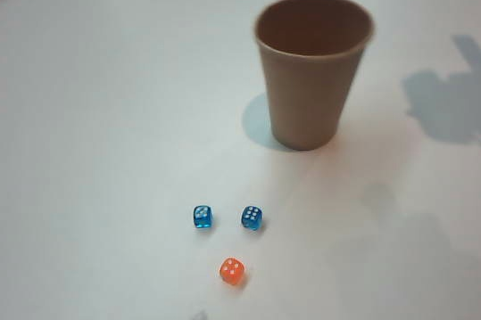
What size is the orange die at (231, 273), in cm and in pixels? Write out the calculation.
Real size: about 1.6 cm
Edge pixels: (228, 284), (236, 260)
Size in the image = sqrt((236 - 228)^2 + (284 - 260)^2) = 25 px
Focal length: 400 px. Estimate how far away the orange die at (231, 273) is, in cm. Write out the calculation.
Depth = focal length * real size / size in the image = 400 * 1.6 / 25 = 25.6 cm
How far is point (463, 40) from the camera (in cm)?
39.0
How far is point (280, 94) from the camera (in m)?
0.28
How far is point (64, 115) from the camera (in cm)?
36.1
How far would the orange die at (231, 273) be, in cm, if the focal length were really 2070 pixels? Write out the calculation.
Depth = focal length * real size / size in the image = 2070 * 1.6 / 25 = 132.5 cm
